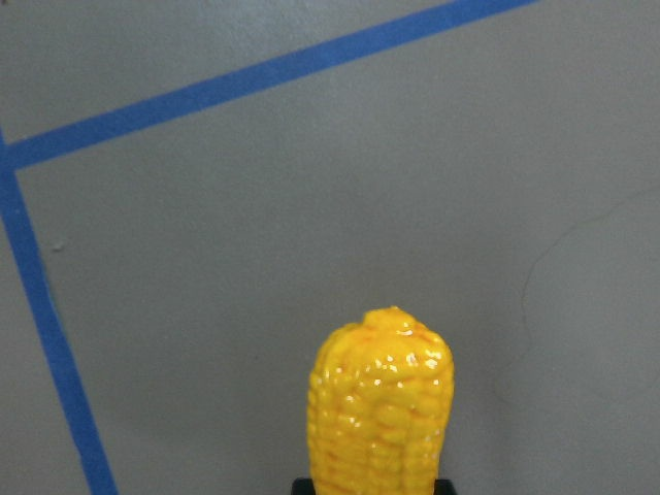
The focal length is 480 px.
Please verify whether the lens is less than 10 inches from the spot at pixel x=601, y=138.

Yep.

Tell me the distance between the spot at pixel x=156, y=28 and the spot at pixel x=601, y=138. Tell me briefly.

About 6.8 inches, straight-line.

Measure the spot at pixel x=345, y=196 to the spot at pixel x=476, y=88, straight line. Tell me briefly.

Around 2.5 inches, point to point.

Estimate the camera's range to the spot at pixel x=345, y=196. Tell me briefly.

Maybe 7.1 inches.

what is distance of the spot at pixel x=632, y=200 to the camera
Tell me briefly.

It's about 7.0 inches away.

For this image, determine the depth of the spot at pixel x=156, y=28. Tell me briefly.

That's 7.1 inches.

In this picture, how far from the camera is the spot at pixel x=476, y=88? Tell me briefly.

Its depth is about 7.0 inches.

